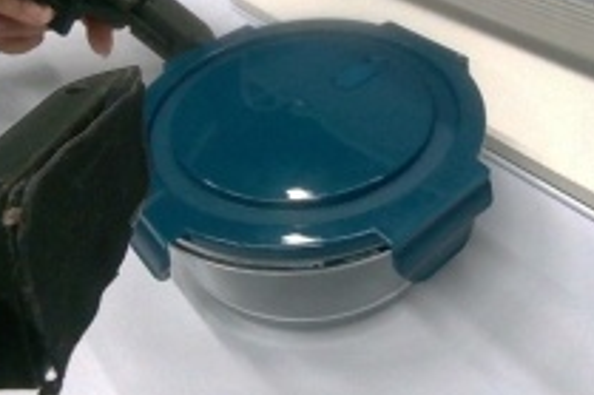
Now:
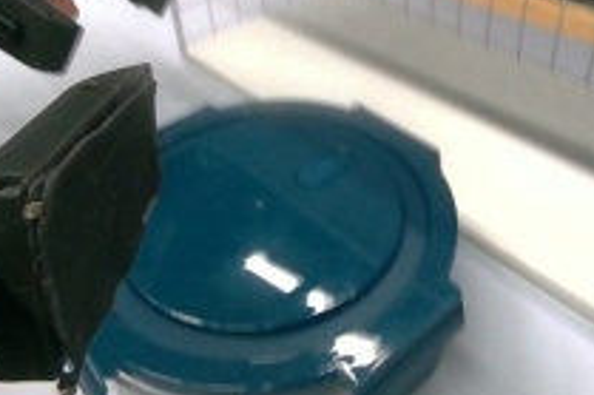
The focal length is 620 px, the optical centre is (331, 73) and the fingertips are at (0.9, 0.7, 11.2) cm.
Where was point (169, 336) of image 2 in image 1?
[222, 208]
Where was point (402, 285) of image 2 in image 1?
[433, 166]
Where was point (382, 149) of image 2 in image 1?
[414, 57]
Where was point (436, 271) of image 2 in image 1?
[465, 155]
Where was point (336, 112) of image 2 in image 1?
[368, 26]
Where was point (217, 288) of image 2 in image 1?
[259, 172]
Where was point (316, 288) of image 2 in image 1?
[351, 171]
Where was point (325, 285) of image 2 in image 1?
[359, 168]
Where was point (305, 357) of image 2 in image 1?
[343, 225]
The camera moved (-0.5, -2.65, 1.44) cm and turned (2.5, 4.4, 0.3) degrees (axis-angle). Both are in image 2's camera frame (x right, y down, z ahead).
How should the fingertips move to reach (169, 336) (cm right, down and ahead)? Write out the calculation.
Match in image 1: (222, 208)
Lens distortion: small
With the camera's turn undone = (222, 208) rotated by (-2.5, -4.4, -0.3) degrees = (171, 240)
Disparity in y = 240 - 336 = -96 px
Pixels from centre = 240 - 73 = 167 px
Depth = (focal length * move down - pixels from centre * move ahead) / disparity = (620 * (-2.65) - 167 * 1.44) / (-96) = (-1643 - 240.48) / (-96) = -1883.48 / (-96) = 19.6 cm
Right of the camera = (x - centre x) * depth / focal length = (169 - 331) * 19.6 / 620 = -5.1 cm
Down from the camera = (y - centre y) * depth / focal length = (336 - 73) * 19.6 / 620 = 8.3 cm
From the fingertips = (right, down, depth) - fingertips = (-5.1, 8.3, 19.6) - (0.9, 0.7, 11.2) = (-6.0, 7.6, 8.4) cm
Between the fingers? no
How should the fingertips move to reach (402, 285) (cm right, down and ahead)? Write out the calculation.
Match in image 1: (433, 166)
Lens distortion: small
With the camera's turn undone = (433, 166) rotated by (-2.5, -4.4, -0.3) degrees = (386, 192)
Disparity in y = 192 - 285 = -93 px
Pixels from centre = 192 - 73 = 119 px
Depth = (focal length * move down - pixels from centre * move ahead) / disparity = (620 * (-2.65) - 119 * 1.44) / (-93) = (-1643 - 171.36) / (-93) = -1814.36 / (-93) = 19.5 cm
Right of the camera = (x - centre x) * depth / focal length = (402 - 331) * 19.5 / 620 = 2.2 cm
Down from the camera = (y - centre y) * depth / focal length = (285 - 73) * 19.5 / 620 = 6.7 cm
From the fingertips = (right, down, depth) - fingertips = (2.2, 6.7, 19.5) - (0.9, 0.7, 11.2) = (1.3, 6.0, 8.3) cm
Between the fingers? no
